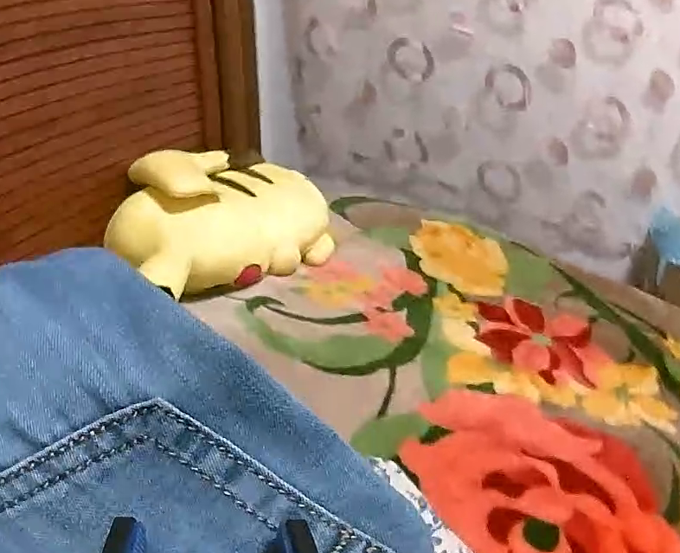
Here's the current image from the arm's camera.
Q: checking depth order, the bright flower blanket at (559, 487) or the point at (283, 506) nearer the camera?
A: The point at (283, 506)
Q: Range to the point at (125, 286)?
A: 15.0 cm
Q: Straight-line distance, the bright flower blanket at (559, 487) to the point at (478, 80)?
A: 131.2 cm
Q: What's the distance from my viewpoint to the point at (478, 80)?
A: 156.7 cm
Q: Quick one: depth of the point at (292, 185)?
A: 93.5 cm
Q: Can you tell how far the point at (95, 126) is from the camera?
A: 73.3 cm
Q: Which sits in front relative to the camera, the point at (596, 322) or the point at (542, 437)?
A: The point at (542, 437)
